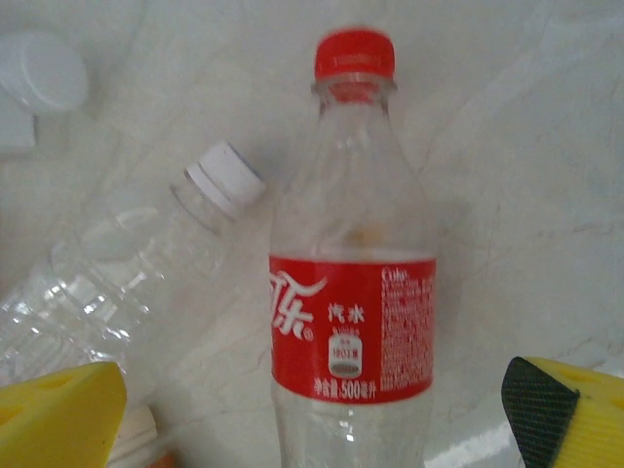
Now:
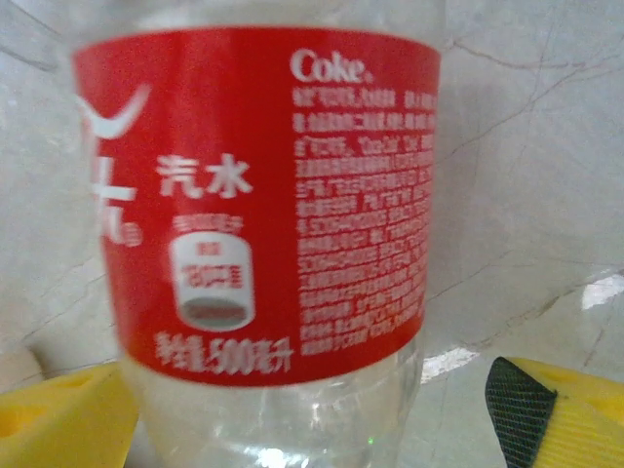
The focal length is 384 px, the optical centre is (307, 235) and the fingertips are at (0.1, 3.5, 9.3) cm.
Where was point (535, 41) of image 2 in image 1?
[485, 236]
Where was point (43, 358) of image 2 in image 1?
[156, 414]
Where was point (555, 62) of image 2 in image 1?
[496, 246]
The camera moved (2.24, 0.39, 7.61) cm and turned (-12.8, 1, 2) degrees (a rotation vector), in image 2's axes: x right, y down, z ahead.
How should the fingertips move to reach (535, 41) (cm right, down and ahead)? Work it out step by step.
In image 1: (485, 236)
Lens distortion: small
With the camera's turn undone = (485, 236) rotated by (12.8, -1, -2) degrees = (480, 143)
Parallax in y = 143 - 41 = 102 px
Pixels from centre = 143 - 235 = -92 px
Depth = (focal length · move down - pixels from centre · move ahead) / parallax = (384 · 0.39 - (-92) · 7.61) / 102 = (149.76 - (-700.12)) / 102 = 849.88 / 102 = 8.3 cm
Right of the camera = (x - centre x) · depth / focal length = (535 - 307) · 8.3 / 384 = 4.9 cm
Down from the camera = (y - centre y) · depth / focal length = (41 - 235) · 8.3 / 384 = -4.2 cm
From the fingertips = (right, down, depth) - fingertips = (4.9, -4.2, 8.3) - (0.1, 3.5, 9.3) = (4.8, -7.7, -1.0) cm
Between the fingers? no
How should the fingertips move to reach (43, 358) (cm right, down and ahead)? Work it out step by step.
In image 1: (156, 414)
Lens distortion: small
With the camera's turn undone = (156, 414) rotated by (12.8, -1, -2) degrees = (164, 324)
Parallax in x = 164 - 43 = 121 px
Pixels from centre = 164 - 307 = -143 px
Depth = (focal length · move right - pixels from centre · move ahead) / parallax = (384 · 2.24 - (-143) · 7.61) / 121 = (860.16 - (-1088.23)) / 121 = 1948.39 / 121 = 16.1 cm
Right of the camera = (x - centre x) · depth / focal length = (43 - 307) · 16.1 / 384 = -11.1 cm
Down from the camera = (y - centre y) · depth / focal length = (358 - 235) · 16.1 / 384 = 5.2 cm
From the fingertips = (right, down, depth) - fingertips = (-11.1, 5.2, 16.1) - (0.1, 3.5, 9.3) = (-11.2, 1.7, 6.8) cm
Between the fingers? no
